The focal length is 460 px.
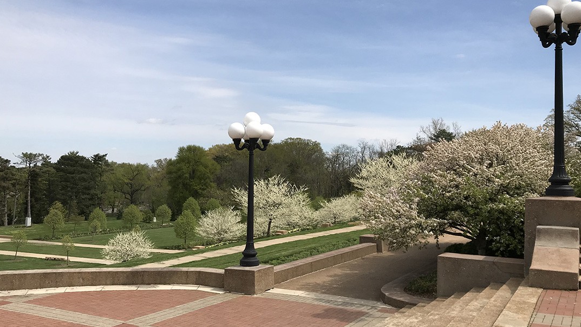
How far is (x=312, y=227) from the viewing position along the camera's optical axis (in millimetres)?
32083

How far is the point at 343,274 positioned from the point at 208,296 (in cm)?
408

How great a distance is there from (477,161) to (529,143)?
187 centimetres

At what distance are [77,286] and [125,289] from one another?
3.93 feet

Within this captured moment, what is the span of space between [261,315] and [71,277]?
5.02 m

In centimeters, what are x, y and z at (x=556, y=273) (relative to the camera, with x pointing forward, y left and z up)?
(689, -397, -164)

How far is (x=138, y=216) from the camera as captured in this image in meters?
53.3

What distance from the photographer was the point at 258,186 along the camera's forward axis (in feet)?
102

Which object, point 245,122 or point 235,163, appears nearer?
point 245,122

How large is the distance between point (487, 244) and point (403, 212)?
2.48 metres

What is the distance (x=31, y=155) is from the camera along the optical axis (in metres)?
71.7

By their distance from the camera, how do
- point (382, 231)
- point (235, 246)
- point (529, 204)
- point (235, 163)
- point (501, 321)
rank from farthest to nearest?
1. point (235, 163)
2. point (235, 246)
3. point (382, 231)
4. point (529, 204)
5. point (501, 321)

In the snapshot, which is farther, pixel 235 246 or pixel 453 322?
pixel 235 246

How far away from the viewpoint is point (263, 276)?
10.3 metres

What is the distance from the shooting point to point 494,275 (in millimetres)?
8244

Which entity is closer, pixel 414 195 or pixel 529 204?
pixel 529 204

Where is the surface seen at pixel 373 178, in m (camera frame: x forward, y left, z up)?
(34.43, -6.20, -1.13)

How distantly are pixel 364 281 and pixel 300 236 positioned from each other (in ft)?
37.5

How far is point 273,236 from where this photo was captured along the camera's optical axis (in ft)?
85.3

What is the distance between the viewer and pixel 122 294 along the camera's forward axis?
9.97 meters

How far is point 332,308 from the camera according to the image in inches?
349

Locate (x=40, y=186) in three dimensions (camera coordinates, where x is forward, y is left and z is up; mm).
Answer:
(71071, 38062, -3553)

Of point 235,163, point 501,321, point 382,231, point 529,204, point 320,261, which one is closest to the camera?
point 501,321
